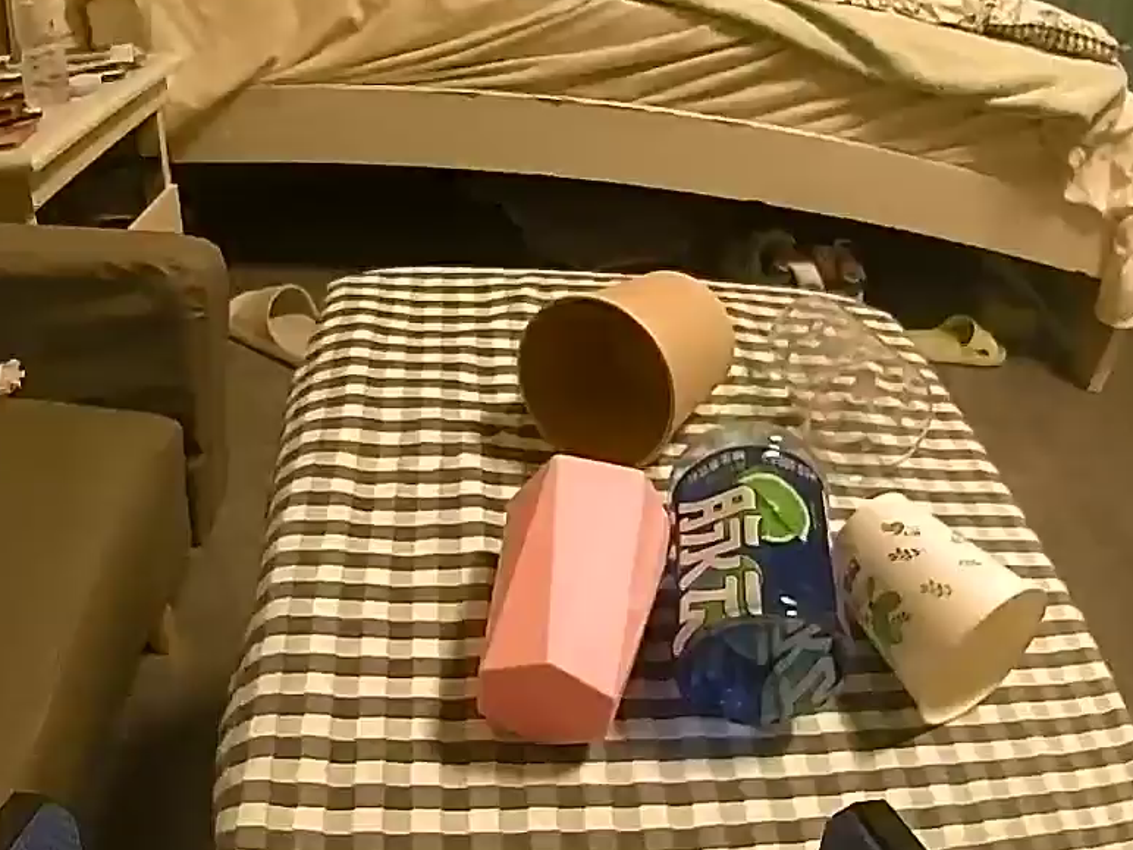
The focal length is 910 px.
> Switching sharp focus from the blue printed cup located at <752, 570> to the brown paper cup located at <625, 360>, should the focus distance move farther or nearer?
farther
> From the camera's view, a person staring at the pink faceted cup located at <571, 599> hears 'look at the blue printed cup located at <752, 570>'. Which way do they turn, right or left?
right
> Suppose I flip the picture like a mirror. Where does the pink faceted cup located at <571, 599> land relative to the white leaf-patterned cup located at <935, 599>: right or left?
right
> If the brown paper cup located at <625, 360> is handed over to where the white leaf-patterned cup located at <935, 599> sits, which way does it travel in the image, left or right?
right
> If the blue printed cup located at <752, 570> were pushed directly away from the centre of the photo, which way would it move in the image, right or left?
right
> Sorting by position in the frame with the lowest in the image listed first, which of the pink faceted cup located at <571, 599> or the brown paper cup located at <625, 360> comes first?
the pink faceted cup
